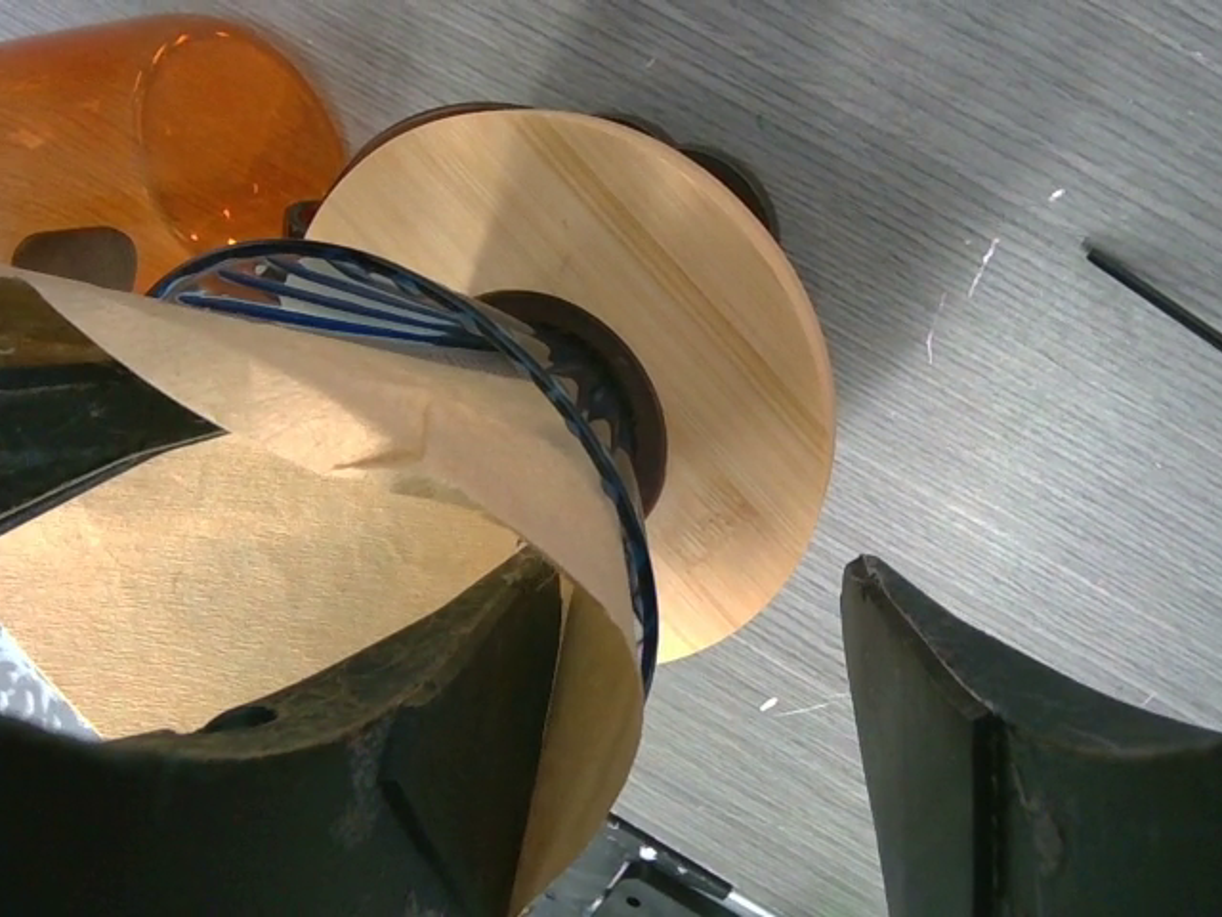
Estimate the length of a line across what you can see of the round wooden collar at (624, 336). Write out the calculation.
True size ≈ 10.6 cm
Edge pixels: (441, 117), (803, 551)
Apparent size = √((803 - 441)² + (551 - 117)²) = 565 px
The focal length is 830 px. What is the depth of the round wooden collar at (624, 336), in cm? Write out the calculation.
Depth = focal length × true size / apparent size = 830 × 10.6 / 565 = 15.6 cm
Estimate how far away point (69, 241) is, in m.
0.188
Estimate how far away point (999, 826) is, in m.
0.069
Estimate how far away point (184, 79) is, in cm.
25.7
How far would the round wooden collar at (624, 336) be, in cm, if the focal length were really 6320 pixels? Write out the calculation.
Depth = focal length × true size / apparent size = 6320 × 10.6 / 565 = 118.6 cm
